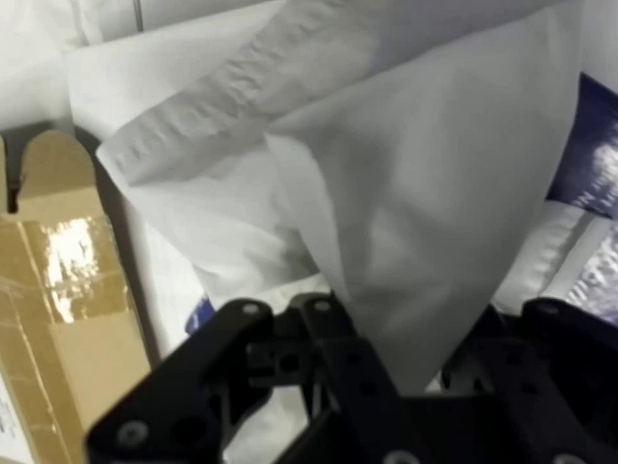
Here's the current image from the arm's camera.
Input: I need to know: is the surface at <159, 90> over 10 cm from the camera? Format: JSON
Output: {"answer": true}
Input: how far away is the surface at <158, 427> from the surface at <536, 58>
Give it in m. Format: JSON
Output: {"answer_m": 0.135}
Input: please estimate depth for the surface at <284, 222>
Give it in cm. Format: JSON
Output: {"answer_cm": 15.0}
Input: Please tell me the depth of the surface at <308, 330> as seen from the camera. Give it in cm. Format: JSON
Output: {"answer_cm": 11.5}
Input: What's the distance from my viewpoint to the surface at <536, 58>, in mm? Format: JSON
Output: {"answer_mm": 138}
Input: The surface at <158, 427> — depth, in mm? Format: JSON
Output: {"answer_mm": 82}
